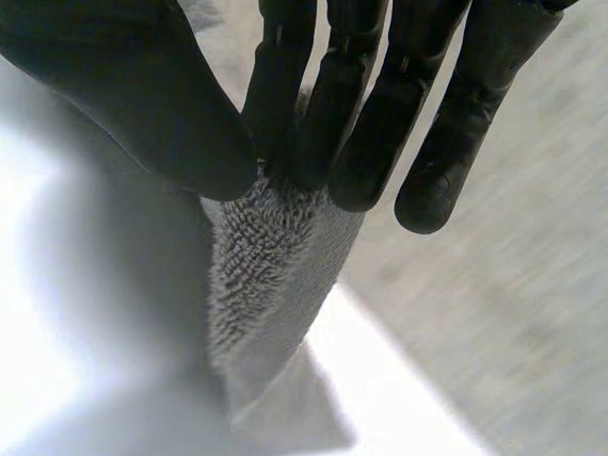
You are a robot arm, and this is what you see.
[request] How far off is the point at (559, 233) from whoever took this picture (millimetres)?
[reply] 525
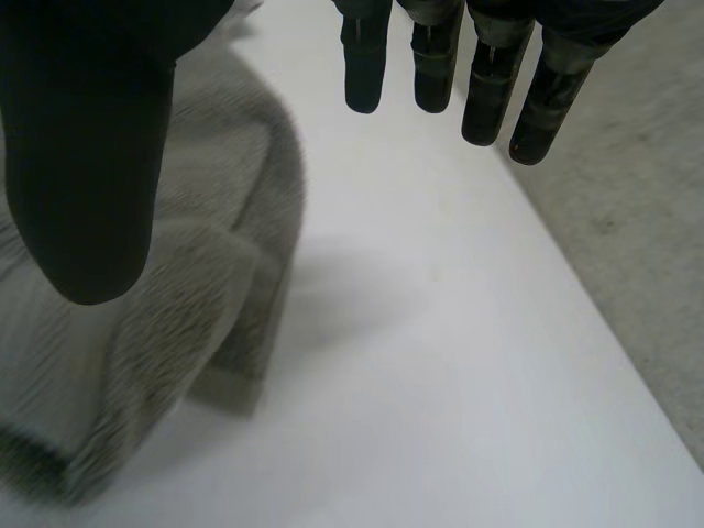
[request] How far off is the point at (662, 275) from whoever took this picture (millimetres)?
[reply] 571
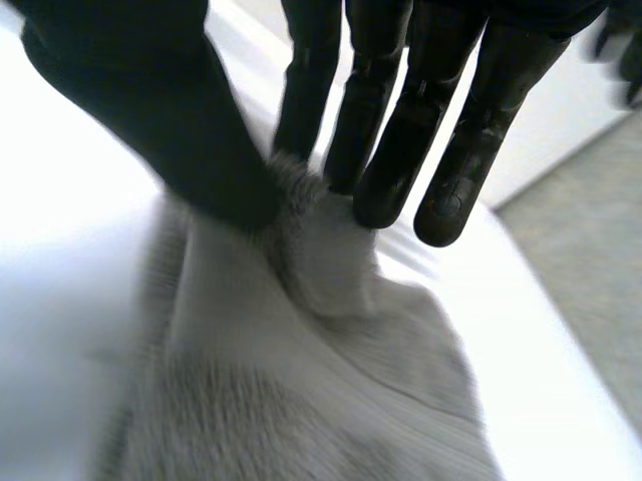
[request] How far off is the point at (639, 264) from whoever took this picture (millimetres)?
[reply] 618
